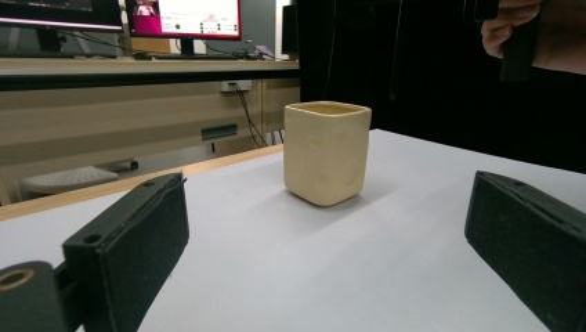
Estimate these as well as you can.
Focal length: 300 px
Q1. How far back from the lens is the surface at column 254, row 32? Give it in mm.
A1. About 2991mm.

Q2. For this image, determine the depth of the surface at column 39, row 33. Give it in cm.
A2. About 136.7cm.

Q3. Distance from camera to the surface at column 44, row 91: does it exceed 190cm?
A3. Nope.

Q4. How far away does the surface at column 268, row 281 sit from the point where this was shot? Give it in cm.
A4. About 23.4cm.

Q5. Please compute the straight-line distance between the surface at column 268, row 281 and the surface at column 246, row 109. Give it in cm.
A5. About 148.8cm.

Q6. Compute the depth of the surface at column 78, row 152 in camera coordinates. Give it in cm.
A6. About 121.6cm.

